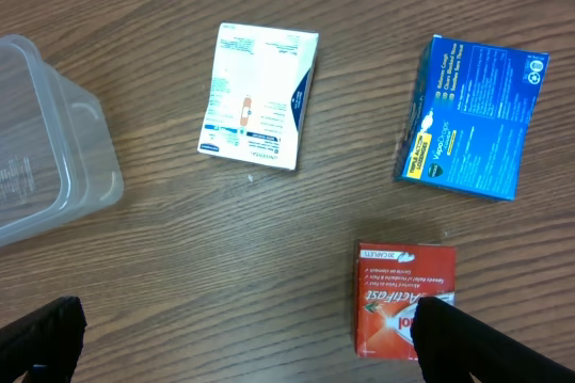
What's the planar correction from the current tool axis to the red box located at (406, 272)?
0.123 meters to the right; 0.095 meters down
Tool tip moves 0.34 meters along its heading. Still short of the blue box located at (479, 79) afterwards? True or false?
false
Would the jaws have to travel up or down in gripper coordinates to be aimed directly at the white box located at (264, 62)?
up
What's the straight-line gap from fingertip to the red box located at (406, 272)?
~0.210 meters
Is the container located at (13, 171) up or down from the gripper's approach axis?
down
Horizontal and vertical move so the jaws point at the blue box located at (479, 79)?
0.176 meters to the right; 0.039 meters up
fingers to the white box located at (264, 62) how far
~0.228 meters
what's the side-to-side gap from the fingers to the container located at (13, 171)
0.237 meters to the left
